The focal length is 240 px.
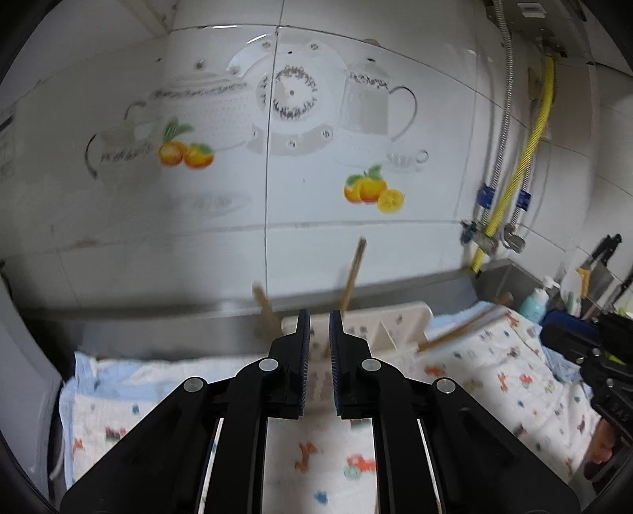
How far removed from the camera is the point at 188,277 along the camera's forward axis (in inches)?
11.58

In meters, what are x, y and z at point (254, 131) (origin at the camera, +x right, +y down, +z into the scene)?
(-0.070, -0.137, 0.237)

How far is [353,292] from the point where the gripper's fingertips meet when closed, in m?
0.255

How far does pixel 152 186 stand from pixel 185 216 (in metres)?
0.056

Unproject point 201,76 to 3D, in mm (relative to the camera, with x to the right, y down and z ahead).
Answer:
(-125, -191, 183)

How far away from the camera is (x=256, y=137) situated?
0.241 metres

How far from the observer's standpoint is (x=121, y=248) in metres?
0.240

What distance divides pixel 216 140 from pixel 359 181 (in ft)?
0.608

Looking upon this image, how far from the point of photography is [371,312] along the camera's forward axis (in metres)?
0.298

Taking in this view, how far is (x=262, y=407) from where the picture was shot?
0.063 m

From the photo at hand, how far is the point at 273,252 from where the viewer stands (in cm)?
31.9

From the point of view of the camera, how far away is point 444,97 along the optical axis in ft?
0.903

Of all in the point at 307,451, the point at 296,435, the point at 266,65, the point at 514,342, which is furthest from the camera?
the point at 514,342

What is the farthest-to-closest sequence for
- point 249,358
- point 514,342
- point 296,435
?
1. point 514,342
2. point 249,358
3. point 296,435

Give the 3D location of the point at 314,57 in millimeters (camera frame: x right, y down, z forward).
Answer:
(-5, -226, 209)

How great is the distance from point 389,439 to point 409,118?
34.8 centimetres

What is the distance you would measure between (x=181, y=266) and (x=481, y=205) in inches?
19.88

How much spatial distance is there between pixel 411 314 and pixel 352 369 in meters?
0.265

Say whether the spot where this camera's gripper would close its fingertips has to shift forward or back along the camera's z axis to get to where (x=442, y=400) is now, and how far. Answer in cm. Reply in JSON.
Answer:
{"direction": "back", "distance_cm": 7.3}

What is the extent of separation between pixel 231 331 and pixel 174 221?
0.561 ft

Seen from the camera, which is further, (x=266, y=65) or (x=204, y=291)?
(x=204, y=291)

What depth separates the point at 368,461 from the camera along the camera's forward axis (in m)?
0.230

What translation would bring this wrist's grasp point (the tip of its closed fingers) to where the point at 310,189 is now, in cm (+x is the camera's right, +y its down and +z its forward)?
(-1.1, -11.6, 16.2)

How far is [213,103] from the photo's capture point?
20.5cm

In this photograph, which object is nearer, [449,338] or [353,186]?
[449,338]

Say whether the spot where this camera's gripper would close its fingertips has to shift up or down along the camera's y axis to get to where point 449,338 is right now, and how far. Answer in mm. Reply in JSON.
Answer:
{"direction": "down", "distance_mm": 67}

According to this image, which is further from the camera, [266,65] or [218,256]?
[218,256]
